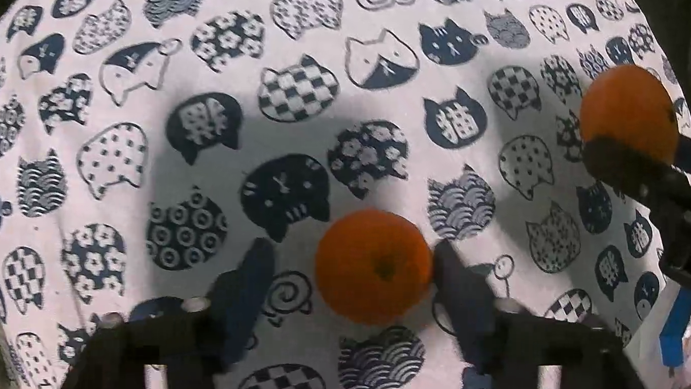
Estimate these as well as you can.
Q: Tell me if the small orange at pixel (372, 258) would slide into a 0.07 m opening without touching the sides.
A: yes
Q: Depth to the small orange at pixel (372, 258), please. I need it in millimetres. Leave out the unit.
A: 97
